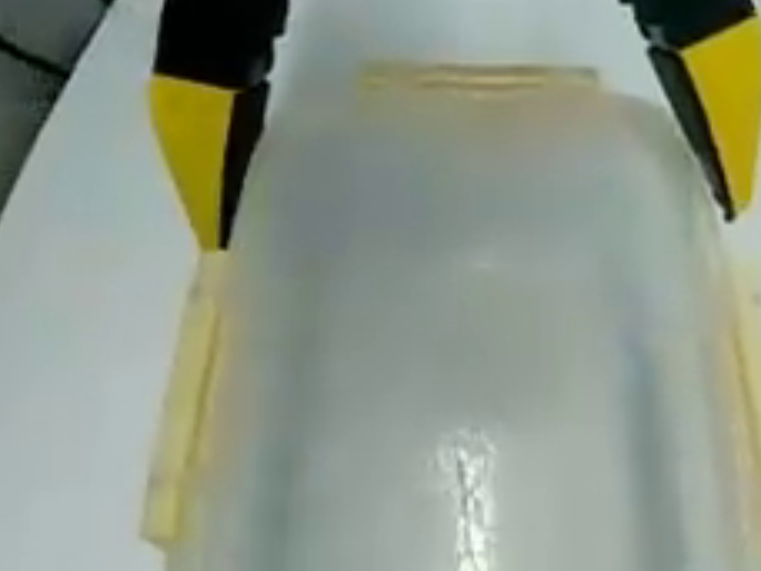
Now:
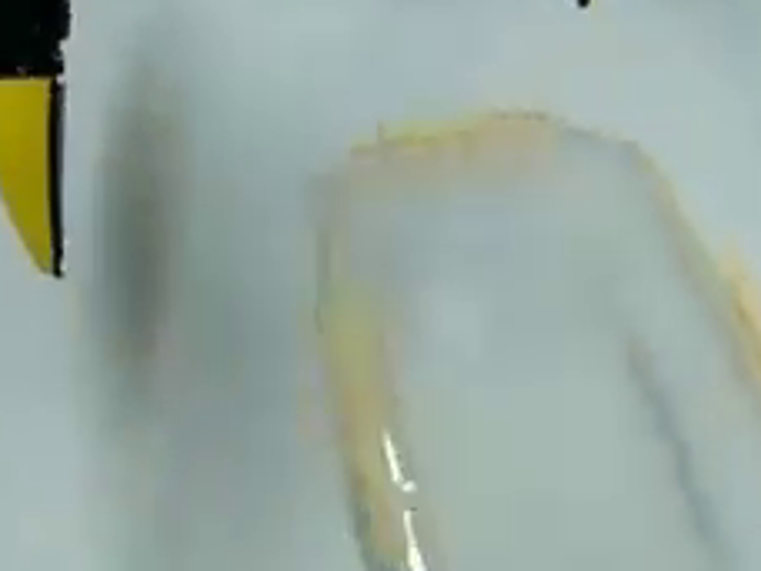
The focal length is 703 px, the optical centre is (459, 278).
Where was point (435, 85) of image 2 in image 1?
out of view
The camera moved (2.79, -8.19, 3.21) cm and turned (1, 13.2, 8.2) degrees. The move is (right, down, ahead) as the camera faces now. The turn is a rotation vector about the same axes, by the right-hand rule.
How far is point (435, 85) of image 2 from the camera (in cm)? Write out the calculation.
Same point in image 1: out of view, so can't triangulate
Depth by eye ≈ 33.8 cm
